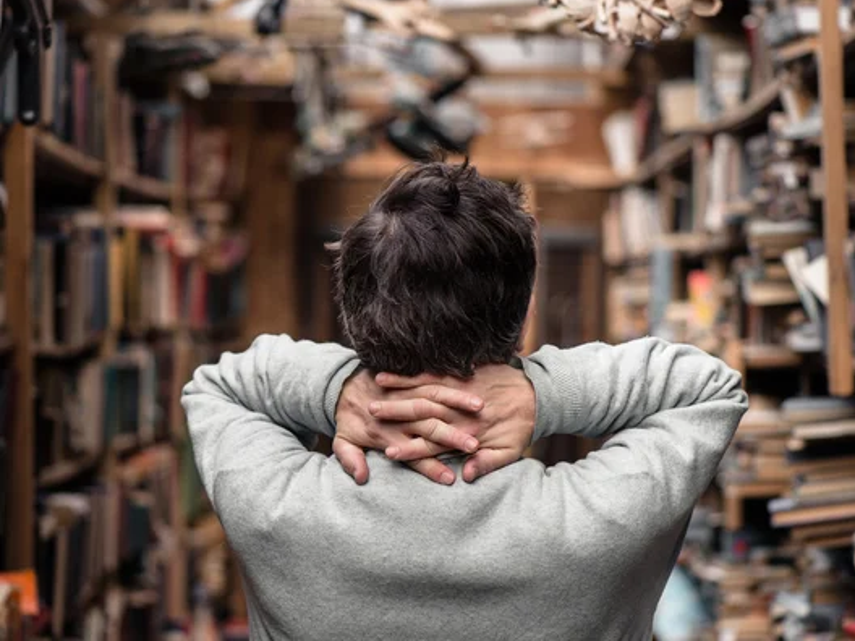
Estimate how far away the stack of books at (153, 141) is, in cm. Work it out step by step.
Endpoints: (149, 99), (149, 177)
Physical size ≈ 28.7 cm
Size in the image = 177 − 99 = 78 px
Focal length ≈ 1160 px
Distance from the camera = focal length × physical size ÷ size in the image = 1160 × 28.7 ÷ 78 = 426.8 cm
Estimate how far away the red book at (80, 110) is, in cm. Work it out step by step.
Endpoints: (81, 58), (81, 149)
Physical size ≈ 26.2 cm
Size in the image = 149 − 58 = 91 px
Distance from the camera = focal length × physical size ÷ size in the image = 1160 × 26.2 ÷ 91 = 334.0 cm
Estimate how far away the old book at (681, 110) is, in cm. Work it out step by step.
Endpoints: (678, 80), (678, 133)
Physical size ≈ 19.1 cm
Size in the image = 133 − 80 = 53 px
Distance from the camera = focal length × physical size ÷ size in the image = 1160 × 19.1 ÷ 53 = 418.0 cm
